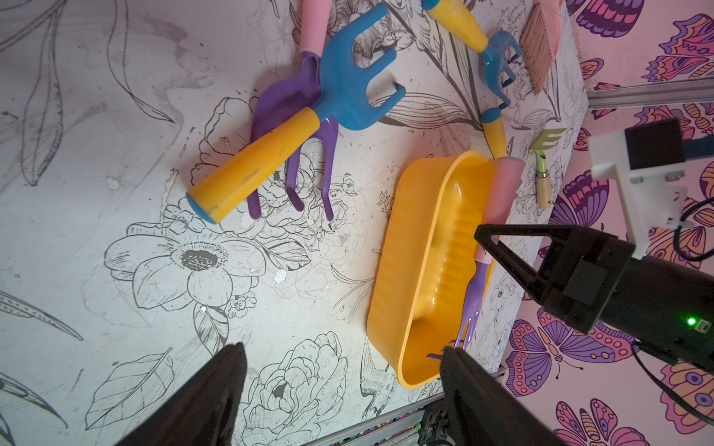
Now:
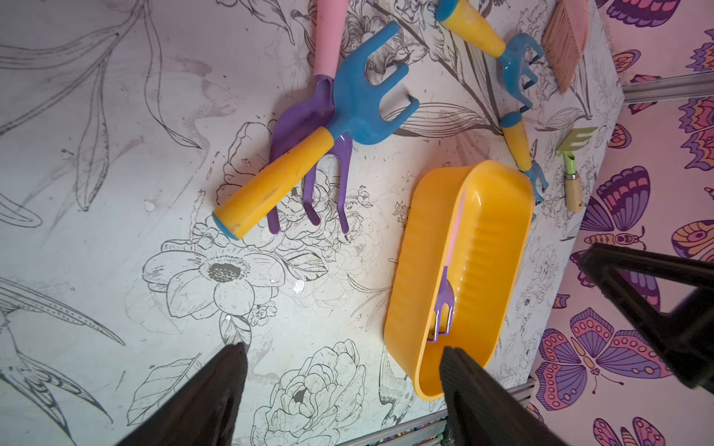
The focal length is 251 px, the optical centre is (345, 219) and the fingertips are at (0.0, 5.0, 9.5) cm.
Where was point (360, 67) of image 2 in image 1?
[347, 48]
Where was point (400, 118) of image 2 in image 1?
[386, 105]
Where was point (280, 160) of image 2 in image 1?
[262, 140]
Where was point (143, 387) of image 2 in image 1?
[105, 386]
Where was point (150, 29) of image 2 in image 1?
out of view
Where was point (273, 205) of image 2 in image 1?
[254, 187]
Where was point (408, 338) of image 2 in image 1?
[392, 329]
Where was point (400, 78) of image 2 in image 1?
[387, 63]
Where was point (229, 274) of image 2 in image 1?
[204, 262]
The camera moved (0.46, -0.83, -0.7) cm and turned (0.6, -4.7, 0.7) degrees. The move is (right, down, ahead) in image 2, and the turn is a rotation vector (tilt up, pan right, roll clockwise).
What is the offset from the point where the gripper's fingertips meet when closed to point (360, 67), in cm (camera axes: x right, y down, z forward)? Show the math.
Match in image 1: (347, 48)
Lens distortion: small
With the camera's turn undone = (347, 48) rotated by (-0.6, 4.7, -0.7) degrees = (365, 51)
Disparity in y = 51 - 67 = -16 px
Pixels from centre = 51 - 219 = -168 px
Depth = (focal length × move down - pixels from centre × move ahead) / disparity = (251 × (-0.83) - (-168) × (-0.7)) / (-16) = (-208.33 - 117.6) / (-16) = -325.93 / (-16) = 20.4 cm
Right of the camera ≈ 1.2 cm
Down from the camera ≈ -11.6 cm
From the fingertips = (right, down, depth) - fingertips = (1.2, -11.6, 20.4) - (0.0, 5.0, 9.5) = (1.2, -16.6, 10.9) cm
Would closing now pinch that exact spot? no
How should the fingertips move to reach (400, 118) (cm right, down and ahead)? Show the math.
Match in image 1: (386, 105)
Lens distortion: small
With the camera's turn undone = (386, 105) rotated by (-0.6, 4.7, -0.7) degrees = (406, 106)
Disparity in y = 106 - 118 = -12 px
Pixels from centre = 106 - 219 = -113 px
Depth = (focal length × move down - pixels from centre × move ahead) / disparity = (251 × (-0.83) - (-113) × (-0.7)) / (-12) = (-208.33 - 79.1) / (-12) = -287.43 / (-12) = 24.0 cm
Right of the camera ≈ 5.3 cm
Down from the camera ≈ -9.0 cm
From the fingertips = (right, down, depth) - fingertips = (5.3, -9.0, 24.0) - (0.0, 5.0, 9.5) = (5.3, -14.0, 14.5) cm
Would closing now pinch that exact spot? no
